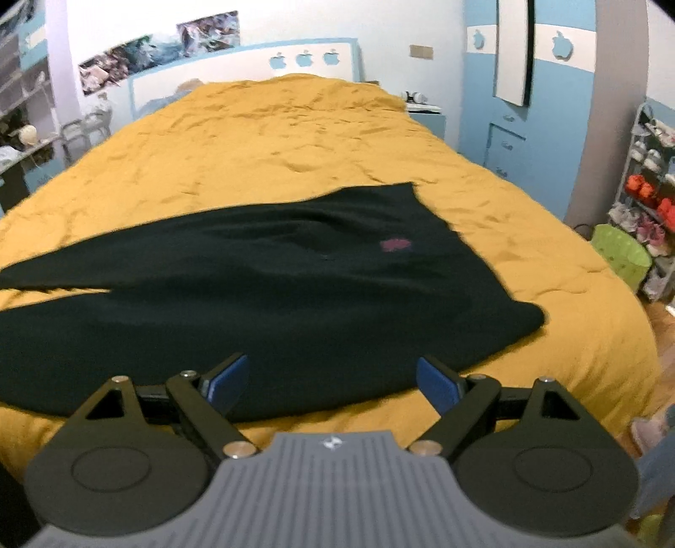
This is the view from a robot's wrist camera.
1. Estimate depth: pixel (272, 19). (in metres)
I'd say 1.428 m.
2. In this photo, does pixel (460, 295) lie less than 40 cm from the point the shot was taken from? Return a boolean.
True
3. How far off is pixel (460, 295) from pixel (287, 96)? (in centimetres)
Roughly 142.8 cm in a straight line.
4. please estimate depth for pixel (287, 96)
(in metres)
Close to 1.311 m.
